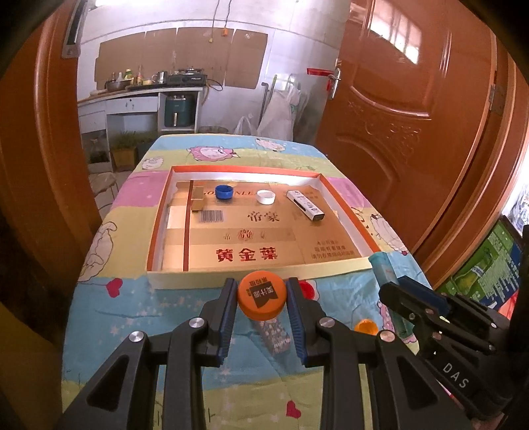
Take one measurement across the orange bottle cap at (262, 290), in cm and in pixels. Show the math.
Physical size ≈ 3.0 cm
Endpoints: (262, 270), (262, 321)
Size in the image = 321 − 270 = 51 px
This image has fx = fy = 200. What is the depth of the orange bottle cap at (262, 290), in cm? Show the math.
Distance = focal length × physical size / size in the image = 200 × 3.0 / 51 = 11.8 cm
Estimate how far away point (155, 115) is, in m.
1.427
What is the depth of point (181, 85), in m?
1.158
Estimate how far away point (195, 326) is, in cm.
7.2
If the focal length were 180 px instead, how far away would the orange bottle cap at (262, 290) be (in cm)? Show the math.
Distance = focal length × physical size / size in the image = 180 × 3.0 / 51 = 10.6 cm
